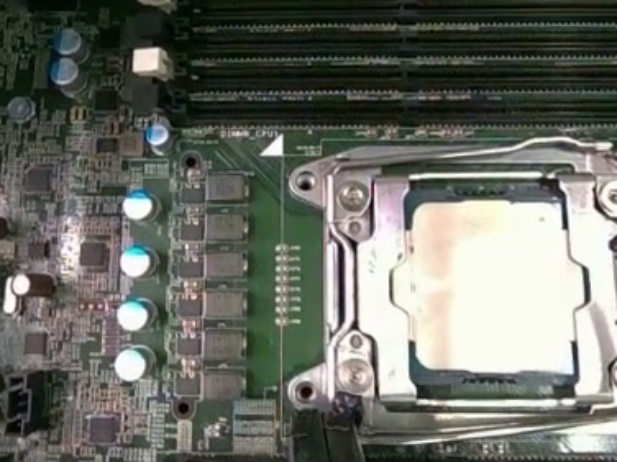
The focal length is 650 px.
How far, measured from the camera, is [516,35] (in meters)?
0.183

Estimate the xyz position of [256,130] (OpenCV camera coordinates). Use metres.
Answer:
(-0.015, -0.029, 0.183)

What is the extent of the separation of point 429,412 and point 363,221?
0.170 feet

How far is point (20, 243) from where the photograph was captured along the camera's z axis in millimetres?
179

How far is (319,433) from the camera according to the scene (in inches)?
5.61

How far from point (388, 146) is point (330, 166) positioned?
17 millimetres

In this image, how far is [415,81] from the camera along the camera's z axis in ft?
0.598

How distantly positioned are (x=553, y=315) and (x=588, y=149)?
0.047 metres

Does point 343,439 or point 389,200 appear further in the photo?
point 389,200

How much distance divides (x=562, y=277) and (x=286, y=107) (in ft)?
0.282

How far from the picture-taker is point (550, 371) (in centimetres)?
16.9

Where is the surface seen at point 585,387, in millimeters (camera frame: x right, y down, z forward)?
(70, 39, 169)

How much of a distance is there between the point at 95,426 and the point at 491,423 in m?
0.103

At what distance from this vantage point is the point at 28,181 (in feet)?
0.593

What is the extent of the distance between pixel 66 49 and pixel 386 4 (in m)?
0.092

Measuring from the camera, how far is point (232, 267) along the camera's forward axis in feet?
0.562

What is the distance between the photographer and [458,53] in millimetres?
184

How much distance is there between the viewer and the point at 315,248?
0.179m

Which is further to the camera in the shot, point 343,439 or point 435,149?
point 435,149

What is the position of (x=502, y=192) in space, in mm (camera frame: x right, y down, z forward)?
(52, -10, 175)

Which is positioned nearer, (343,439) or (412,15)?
(343,439)
